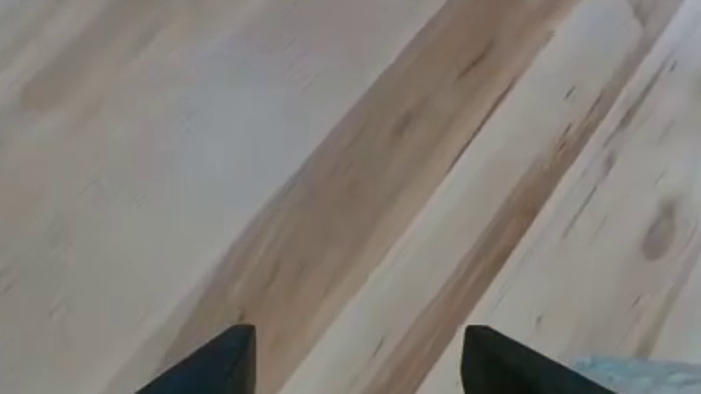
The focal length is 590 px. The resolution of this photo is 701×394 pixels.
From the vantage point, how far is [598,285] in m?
0.262

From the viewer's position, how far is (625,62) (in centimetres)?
27.5

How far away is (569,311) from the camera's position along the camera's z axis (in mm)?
252

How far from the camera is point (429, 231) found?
216mm

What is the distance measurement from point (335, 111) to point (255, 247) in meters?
0.053

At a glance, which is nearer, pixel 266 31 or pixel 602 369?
pixel 266 31

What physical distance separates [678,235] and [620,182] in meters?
0.050

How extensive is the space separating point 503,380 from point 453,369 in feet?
0.454

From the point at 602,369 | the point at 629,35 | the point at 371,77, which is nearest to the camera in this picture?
the point at 371,77

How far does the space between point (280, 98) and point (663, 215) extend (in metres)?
0.200

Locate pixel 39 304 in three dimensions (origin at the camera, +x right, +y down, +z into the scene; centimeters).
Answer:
(-8.3, 2.8, 14.9)

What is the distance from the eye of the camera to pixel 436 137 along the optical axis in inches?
8.64

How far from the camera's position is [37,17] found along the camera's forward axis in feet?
0.502

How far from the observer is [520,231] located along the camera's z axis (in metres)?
0.239

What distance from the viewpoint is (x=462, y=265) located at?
22.3cm

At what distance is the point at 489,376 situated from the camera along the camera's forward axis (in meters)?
0.091

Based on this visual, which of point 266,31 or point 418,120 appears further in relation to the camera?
point 418,120

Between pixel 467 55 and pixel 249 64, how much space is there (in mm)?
88

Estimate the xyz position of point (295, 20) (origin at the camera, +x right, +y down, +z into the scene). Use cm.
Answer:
(-1.8, -5.6, 19.2)

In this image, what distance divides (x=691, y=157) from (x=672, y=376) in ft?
0.428

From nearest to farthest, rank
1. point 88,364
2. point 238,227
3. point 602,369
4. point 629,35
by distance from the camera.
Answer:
point 88,364
point 238,227
point 602,369
point 629,35

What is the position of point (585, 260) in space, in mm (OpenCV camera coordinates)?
(101, 28, 258)

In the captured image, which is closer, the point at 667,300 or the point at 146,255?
the point at 146,255
